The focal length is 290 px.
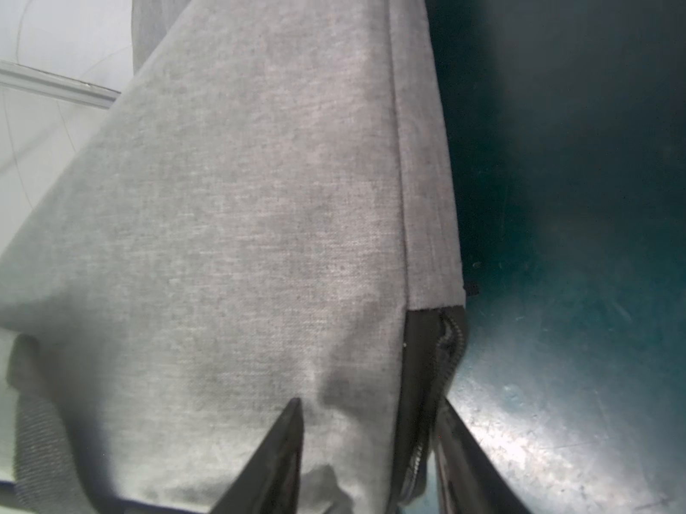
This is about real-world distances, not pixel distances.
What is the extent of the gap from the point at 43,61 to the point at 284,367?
77.8cm

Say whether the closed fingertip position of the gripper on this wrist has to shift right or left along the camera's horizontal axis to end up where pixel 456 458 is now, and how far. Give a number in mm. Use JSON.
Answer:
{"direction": "right", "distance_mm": 22}

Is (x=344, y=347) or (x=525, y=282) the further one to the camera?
(x=525, y=282)

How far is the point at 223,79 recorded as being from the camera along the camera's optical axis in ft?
0.414

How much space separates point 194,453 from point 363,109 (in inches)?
5.61

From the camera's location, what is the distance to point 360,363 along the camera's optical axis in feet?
0.318

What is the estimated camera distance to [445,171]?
106mm

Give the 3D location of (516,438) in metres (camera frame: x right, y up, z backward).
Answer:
(0.099, -0.096, -0.160)

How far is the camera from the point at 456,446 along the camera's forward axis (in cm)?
7.2

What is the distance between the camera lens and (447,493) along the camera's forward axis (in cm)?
6.4

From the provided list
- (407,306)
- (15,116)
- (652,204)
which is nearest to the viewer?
(407,306)

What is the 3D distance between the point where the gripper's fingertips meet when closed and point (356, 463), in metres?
0.015

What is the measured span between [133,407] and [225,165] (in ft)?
0.348

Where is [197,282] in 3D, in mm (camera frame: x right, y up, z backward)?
(-59, -10, -122)

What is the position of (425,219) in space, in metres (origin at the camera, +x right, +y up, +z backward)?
(0.029, 0.012, -0.098)

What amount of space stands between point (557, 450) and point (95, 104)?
91.7 centimetres

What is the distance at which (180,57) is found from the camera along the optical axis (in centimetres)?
13.5

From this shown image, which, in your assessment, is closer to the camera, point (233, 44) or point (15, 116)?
point (233, 44)

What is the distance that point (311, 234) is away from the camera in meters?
0.106

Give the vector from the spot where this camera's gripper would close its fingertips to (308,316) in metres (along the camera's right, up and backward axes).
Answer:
(-0.018, 0.029, -0.010)

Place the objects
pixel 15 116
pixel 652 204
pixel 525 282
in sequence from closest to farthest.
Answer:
1. pixel 652 204
2. pixel 525 282
3. pixel 15 116

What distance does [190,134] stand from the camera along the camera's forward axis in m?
0.130

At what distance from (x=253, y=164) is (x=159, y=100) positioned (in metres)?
0.063

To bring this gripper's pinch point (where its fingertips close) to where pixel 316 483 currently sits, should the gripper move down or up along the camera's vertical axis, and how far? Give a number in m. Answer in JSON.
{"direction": "down", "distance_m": 0.024}

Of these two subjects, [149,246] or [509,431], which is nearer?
[149,246]

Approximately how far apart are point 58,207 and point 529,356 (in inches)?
10.12

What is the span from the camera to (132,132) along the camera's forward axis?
5.57 inches
